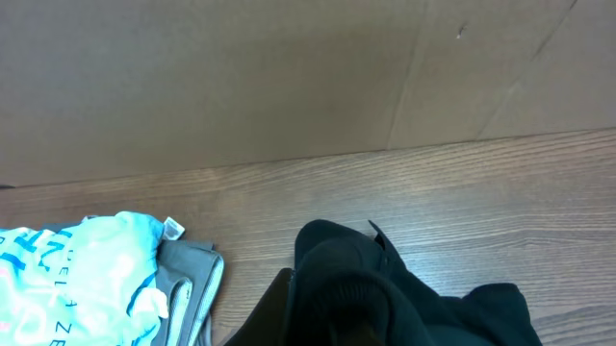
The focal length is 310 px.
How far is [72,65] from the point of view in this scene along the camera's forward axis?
30.2 cm

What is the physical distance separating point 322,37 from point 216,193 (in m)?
0.323

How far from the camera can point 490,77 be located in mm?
366

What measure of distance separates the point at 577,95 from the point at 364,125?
0.282 m

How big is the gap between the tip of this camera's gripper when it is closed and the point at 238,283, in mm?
388

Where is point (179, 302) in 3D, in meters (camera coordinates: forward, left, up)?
(0.357, 0.149, -0.148)

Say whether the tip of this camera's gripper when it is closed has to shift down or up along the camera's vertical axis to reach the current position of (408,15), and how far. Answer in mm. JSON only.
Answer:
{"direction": "up", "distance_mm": 176}

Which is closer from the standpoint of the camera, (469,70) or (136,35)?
(136,35)

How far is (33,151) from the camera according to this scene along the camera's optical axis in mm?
444

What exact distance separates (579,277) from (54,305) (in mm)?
637

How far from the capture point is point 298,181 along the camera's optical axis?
1.685ft

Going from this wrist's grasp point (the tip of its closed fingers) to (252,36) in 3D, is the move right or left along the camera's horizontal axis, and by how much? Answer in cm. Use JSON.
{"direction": "left", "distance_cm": 5.1}

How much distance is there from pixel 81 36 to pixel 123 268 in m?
0.234

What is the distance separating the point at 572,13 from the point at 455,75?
110 mm

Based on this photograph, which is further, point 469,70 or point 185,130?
point 185,130

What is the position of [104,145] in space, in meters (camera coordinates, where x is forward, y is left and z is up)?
(0.442, 0.292, 0.040)

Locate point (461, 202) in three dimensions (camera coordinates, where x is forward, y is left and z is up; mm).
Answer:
(469, -229, -43)

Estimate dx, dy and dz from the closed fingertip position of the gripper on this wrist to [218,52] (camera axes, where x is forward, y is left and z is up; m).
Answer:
(0.206, 0.087, 0.151)

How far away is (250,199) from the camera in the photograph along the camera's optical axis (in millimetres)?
508

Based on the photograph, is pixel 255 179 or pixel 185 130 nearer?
pixel 185 130

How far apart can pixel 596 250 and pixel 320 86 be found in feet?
1.418

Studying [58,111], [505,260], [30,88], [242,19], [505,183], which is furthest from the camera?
[505,183]

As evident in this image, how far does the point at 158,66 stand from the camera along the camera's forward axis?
312 mm

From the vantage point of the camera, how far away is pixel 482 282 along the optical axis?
41.7 cm

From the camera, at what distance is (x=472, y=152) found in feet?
1.655

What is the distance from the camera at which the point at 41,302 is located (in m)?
0.338

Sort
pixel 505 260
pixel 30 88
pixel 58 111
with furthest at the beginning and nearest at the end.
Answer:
pixel 505 260
pixel 58 111
pixel 30 88
